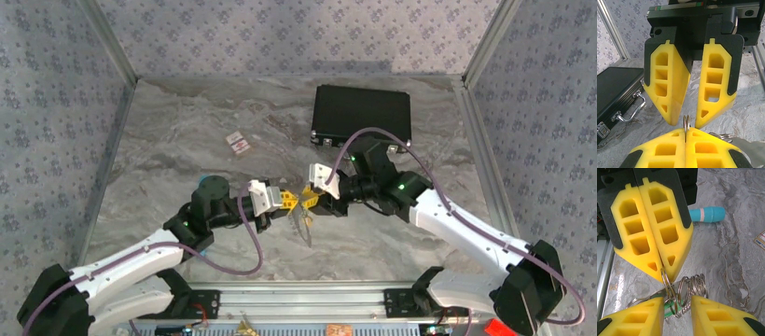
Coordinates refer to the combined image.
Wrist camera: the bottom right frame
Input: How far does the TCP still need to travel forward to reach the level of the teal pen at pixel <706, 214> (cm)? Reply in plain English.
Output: Moving straight along its axis, the tool tip reaches the level of the teal pen at pixel <706, 214> after 31.4 cm.
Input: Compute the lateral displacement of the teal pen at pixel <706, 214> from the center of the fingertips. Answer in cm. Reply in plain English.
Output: The lateral move that lines the hand up with the teal pen at pixel <706, 214> is 8.2 cm right.
